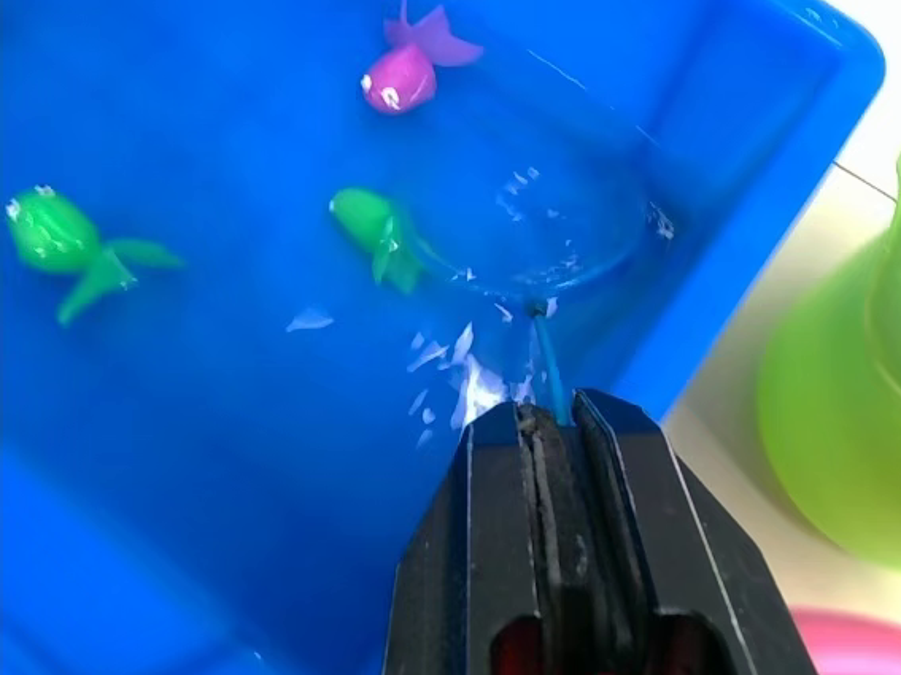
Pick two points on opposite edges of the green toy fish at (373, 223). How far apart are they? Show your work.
Actual size ≈ 3.4 cm
Edge pixels: (351, 188), (414, 287)
Size in the image = √((414 − 351)² + (287 − 188)²) = 117 px
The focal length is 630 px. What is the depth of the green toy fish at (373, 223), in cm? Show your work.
Depth = focal length × actual size / size in the image = 630 × 3.4 / 117 = 18.3 cm
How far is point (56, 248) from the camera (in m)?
0.155
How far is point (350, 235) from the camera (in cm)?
17.7
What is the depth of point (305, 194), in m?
0.180
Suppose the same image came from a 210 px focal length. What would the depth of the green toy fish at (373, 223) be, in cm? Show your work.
Depth = focal length × actual size / size in the image = 210 × 3.4 / 117 = 6.1 cm
